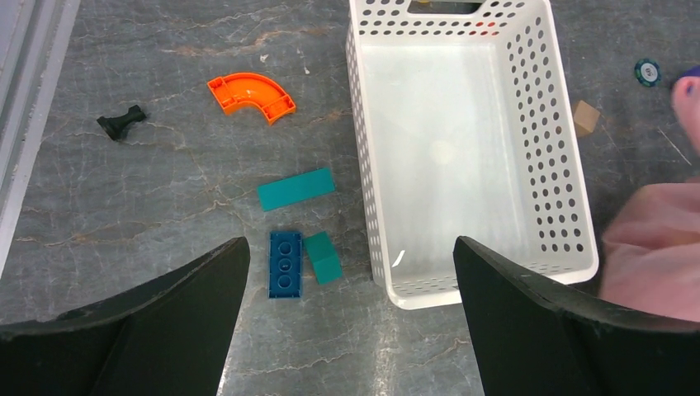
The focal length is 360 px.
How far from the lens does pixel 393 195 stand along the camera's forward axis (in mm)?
387

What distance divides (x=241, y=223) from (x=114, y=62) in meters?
0.203

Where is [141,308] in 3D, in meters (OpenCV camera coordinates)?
(-0.046, 0.023, 0.076)

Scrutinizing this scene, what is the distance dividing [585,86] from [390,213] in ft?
1.037

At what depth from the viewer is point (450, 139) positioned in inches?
16.09

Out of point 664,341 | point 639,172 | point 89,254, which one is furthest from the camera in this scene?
point 639,172

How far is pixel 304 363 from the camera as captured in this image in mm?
349

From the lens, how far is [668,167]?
468 mm

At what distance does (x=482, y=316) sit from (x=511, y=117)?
36.0 cm

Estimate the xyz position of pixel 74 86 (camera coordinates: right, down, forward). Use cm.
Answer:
(-27.1, -10.9, 34.1)

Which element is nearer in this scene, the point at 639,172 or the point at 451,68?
the point at 451,68

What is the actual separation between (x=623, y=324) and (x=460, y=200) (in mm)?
348

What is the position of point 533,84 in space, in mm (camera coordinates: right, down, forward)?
(191, -124, 382)

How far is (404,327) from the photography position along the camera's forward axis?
1.223 feet

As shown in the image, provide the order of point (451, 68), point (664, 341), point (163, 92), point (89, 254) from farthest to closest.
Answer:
point (451, 68)
point (163, 92)
point (89, 254)
point (664, 341)

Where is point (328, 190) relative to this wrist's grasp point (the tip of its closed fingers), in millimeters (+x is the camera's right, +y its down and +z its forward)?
(-25, -28, 216)

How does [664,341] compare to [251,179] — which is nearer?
[664,341]

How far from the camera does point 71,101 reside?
0.339 m

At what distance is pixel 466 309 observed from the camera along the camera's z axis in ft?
0.439

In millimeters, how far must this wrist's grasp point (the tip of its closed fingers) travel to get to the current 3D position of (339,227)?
225

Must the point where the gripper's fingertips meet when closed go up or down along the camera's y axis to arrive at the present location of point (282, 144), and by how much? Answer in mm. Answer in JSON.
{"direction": "up", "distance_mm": 75}

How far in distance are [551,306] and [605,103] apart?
0.499 metres

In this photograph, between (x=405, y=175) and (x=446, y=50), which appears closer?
(x=405, y=175)

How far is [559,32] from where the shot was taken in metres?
0.462

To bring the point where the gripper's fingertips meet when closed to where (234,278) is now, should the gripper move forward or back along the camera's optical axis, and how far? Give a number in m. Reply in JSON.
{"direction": "back", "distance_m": 0.021}

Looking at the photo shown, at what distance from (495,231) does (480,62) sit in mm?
204

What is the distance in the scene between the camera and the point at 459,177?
40.5 centimetres
